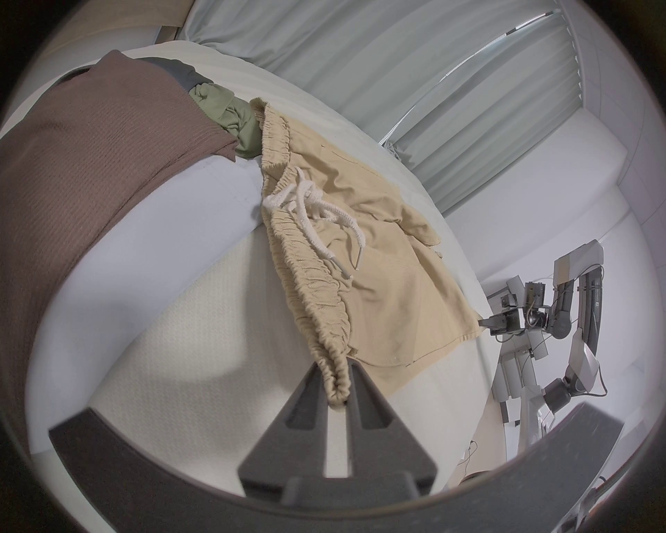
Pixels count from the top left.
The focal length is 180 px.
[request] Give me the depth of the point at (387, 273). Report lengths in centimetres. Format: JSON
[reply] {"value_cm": 19.0}
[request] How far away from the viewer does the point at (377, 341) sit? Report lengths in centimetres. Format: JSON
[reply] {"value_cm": 14.5}
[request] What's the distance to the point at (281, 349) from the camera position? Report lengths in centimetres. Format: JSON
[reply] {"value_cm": 10.8}
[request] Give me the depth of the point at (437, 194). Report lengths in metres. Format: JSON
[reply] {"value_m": 1.658}
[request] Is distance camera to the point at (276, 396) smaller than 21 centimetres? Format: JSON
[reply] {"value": true}
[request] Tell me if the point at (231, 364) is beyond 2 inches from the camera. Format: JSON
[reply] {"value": true}
